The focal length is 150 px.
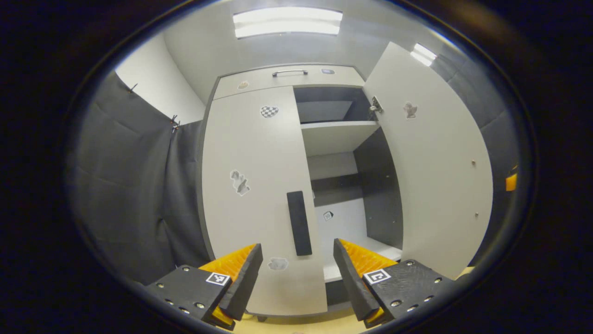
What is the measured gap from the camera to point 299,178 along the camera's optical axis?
320 mm

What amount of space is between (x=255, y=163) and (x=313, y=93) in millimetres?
349

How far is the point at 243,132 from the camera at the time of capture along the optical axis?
0.352 metres

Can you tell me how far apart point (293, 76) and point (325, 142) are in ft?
0.962

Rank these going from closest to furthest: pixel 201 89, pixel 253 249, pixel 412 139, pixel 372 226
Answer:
pixel 253 249 < pixel 412 139 < pixel 372 226 < pixel 201 89

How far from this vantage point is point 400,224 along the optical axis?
12.69 inches

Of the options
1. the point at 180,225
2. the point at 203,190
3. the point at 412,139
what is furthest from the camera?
the point at 180,225

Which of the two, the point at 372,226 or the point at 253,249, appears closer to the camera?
the point at 253,249

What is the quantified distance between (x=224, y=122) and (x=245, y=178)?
0.647 feet

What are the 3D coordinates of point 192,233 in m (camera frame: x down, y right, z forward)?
(0.475, -0.678, 0.728)

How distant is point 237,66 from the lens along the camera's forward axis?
1.460 meters

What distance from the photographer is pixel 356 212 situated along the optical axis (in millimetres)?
573

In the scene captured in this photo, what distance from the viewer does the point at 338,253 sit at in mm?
119

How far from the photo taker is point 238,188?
31.4 centimetres

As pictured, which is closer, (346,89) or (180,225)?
(346,89)

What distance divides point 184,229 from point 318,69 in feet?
4.092

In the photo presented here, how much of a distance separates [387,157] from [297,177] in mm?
279

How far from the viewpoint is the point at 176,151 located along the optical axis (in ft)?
2.834

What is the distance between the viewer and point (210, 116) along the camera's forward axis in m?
0.370

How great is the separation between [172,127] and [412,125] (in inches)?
59.54

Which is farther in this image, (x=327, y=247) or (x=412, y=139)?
(x=327, y=247)

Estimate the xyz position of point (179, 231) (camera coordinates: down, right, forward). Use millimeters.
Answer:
(473, -784, 700)

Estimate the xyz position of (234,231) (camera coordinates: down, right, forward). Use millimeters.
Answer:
(158, -137, 291)
